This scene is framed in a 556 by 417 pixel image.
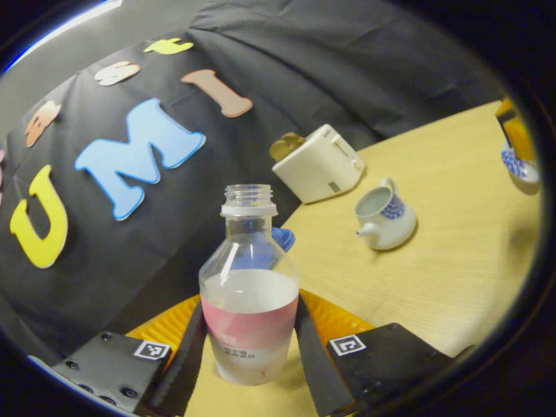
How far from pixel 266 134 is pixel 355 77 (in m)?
0.439

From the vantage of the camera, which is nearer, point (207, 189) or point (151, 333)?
point (151, 333)

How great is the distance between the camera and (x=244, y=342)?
9.0cm

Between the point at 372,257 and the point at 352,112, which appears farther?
the point at 352,112

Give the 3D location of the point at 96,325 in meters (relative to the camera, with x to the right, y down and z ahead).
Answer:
(-0.550, 0.443, 0.314)

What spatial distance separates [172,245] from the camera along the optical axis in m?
0.485

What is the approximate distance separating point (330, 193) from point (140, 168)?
548mm

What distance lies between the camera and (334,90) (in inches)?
21.05

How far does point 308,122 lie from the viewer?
25.93 inches

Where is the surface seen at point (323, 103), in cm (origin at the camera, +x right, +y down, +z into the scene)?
(17.7, -41.5, 60.1)

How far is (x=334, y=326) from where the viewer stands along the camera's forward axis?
91mm

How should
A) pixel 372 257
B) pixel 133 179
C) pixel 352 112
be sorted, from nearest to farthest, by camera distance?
pixel 372 257, pixel 133 179, pixel 352 112

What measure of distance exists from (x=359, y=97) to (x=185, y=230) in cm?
75.8

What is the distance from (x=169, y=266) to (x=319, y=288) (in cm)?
42.2

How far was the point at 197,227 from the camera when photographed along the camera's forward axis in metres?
0.526

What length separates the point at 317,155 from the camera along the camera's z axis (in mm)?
442

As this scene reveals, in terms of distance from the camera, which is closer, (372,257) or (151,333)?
(151,333)

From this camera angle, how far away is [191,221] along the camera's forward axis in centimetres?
52.1

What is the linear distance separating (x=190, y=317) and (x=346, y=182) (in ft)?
1.483

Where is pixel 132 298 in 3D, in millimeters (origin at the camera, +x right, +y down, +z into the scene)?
(-407, 306, 403)

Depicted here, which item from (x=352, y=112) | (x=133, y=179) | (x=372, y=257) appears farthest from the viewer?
(x=352, y=112)

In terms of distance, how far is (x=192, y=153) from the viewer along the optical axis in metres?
0.545

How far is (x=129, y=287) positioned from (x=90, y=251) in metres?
0.171
